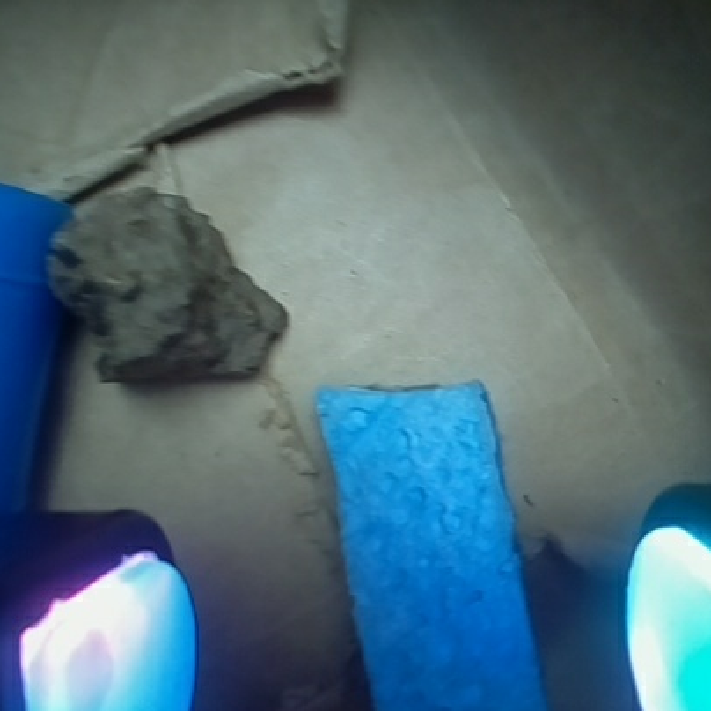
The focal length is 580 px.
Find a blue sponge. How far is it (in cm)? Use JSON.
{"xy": [432, 558], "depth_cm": 8.7}
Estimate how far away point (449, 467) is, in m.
0.089
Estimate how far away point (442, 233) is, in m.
0.119
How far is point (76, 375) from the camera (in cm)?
11.3
